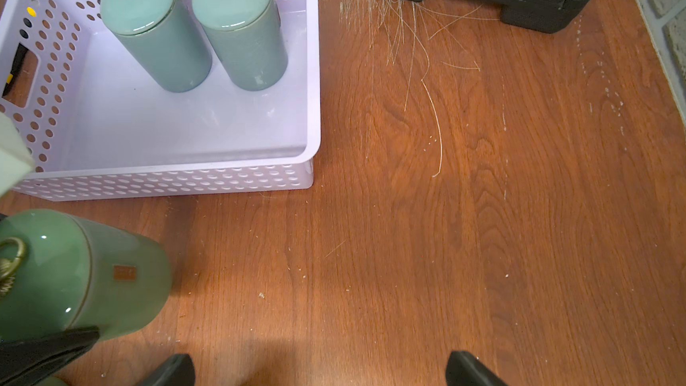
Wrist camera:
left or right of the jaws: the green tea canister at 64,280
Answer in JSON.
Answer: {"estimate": "left"}
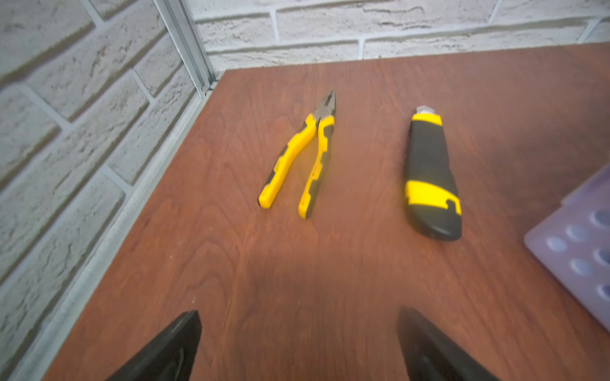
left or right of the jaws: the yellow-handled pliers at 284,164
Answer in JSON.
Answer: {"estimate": "left"}
